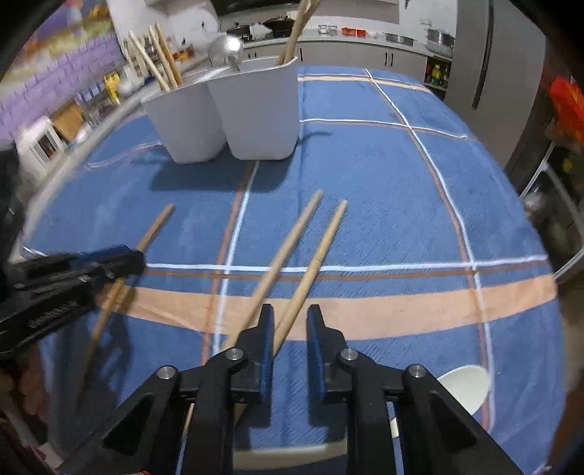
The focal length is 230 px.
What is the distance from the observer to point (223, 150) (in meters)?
0.228

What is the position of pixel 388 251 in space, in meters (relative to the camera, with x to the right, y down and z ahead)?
(0.069, -0.001, 0.145)

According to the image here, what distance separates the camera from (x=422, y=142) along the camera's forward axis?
209 mm

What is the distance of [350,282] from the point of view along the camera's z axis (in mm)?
137

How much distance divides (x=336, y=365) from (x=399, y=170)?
18.5 centimetres

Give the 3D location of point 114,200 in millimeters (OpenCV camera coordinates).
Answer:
(-223, -67, 217)

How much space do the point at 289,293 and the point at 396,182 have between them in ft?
0.448

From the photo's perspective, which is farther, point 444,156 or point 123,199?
point 123,199

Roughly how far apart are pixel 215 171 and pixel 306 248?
5.15 inches

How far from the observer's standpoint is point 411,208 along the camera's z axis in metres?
0.161

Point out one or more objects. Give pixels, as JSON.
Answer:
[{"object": "white spoon", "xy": [464, 384]}]

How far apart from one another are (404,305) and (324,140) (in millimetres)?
182

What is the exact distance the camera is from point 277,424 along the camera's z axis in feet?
0.323

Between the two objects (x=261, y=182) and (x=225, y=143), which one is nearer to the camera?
(x=261, y=182)

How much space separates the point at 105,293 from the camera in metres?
0.152

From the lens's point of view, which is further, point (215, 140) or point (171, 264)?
point (215, 140)

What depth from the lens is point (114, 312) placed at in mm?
143

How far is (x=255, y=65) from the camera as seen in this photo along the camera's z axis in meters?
0.165
